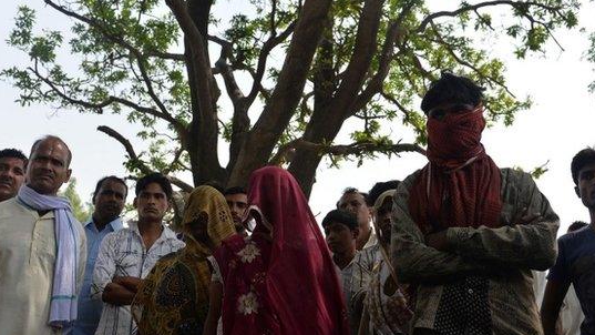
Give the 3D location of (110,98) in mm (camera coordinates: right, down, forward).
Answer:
(-3074, -1137, 11904)

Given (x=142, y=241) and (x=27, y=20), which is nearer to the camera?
(x=142, y=241)

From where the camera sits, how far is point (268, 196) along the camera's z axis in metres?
3.29

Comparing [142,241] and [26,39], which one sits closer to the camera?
[142,241]

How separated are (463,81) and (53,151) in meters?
2.58

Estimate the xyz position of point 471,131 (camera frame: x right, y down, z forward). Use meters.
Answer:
(0.65, -0.13, 2.70)

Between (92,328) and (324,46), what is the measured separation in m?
7.42

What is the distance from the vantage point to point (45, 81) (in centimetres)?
1116

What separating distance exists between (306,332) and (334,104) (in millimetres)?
6877

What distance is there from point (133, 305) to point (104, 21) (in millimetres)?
7421

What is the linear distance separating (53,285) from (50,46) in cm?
784

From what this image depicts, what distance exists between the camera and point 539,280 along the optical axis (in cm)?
480

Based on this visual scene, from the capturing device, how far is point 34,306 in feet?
12.9

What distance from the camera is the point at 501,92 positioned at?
40.7ft

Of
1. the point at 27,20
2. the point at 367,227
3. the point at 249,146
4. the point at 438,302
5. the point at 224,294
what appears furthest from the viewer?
the point at 27,20

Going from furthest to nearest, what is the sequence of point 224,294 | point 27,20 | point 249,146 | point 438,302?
point 27,20 → point 249,146 → point 224,294 → point 438,302

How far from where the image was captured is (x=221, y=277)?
3307mm

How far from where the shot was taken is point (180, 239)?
4958mm

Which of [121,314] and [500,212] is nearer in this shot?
[500,212]

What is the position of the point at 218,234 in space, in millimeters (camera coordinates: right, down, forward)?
(-407, 347, 3745)

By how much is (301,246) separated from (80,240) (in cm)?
176

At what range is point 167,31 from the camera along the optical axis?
11.5m

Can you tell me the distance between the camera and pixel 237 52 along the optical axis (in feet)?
36.7
